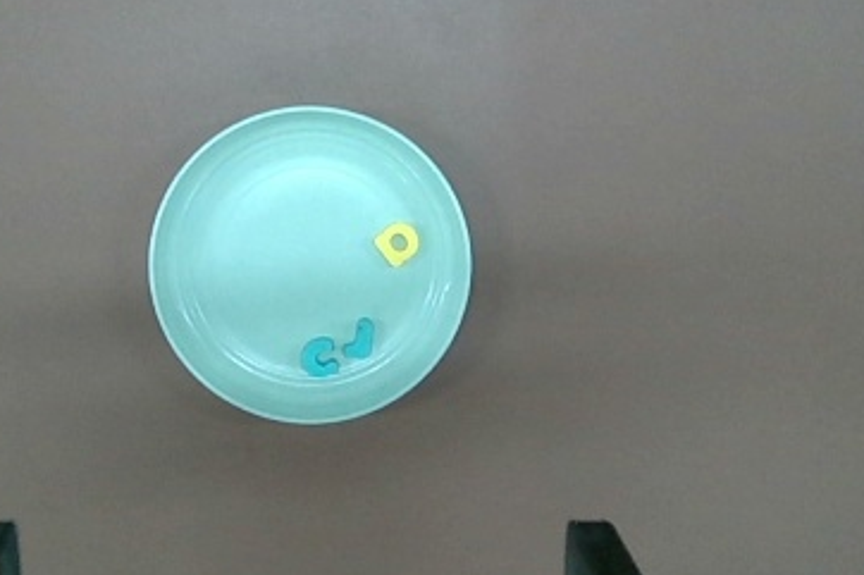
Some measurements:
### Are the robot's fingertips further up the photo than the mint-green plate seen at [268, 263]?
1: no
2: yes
1: no

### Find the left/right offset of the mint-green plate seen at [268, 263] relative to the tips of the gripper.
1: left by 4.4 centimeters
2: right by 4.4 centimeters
1: left by 4.4 centimeters

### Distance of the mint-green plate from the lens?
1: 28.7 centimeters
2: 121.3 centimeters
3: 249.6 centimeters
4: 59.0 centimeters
4: 59.0 centimeters

